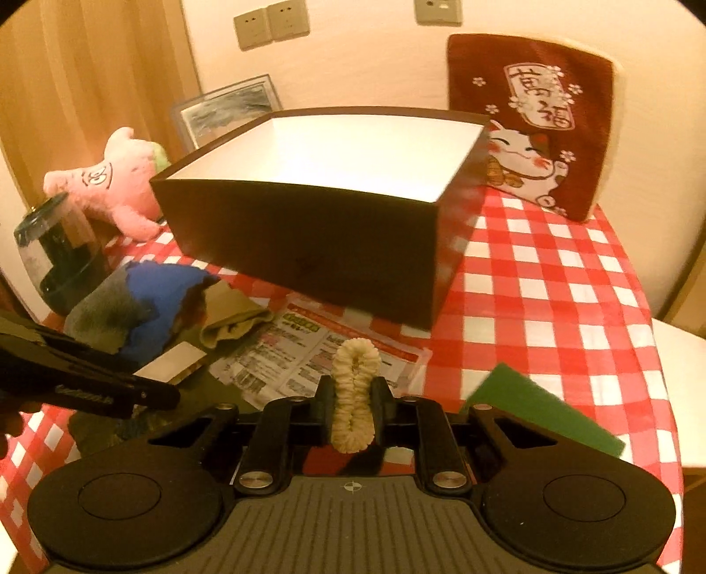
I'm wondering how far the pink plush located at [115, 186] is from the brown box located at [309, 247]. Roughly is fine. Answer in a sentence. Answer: From the brown box located at [309, 247] to the pink plush located at [115, 186] it is 381 mm.
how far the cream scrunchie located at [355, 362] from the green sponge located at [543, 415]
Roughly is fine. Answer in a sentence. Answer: The Euclidean distance from the cream scrunchie located at [355, 362] to the green sponge located at [543, 415] measures 128 mm.
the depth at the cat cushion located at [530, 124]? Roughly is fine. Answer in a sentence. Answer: From where the picture was taken, the cat cushion located at [530, 124] is about 319 mm away.
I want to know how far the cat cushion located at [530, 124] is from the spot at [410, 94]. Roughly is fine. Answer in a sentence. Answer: The segment joining the cat cushion located at [530, 124] and the spot at [410, 94] has a length of 311 mm.
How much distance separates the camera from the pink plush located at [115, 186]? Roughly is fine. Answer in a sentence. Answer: In camera coordinates, the pink plush located at [115, 186] has a depth of 390 mm.
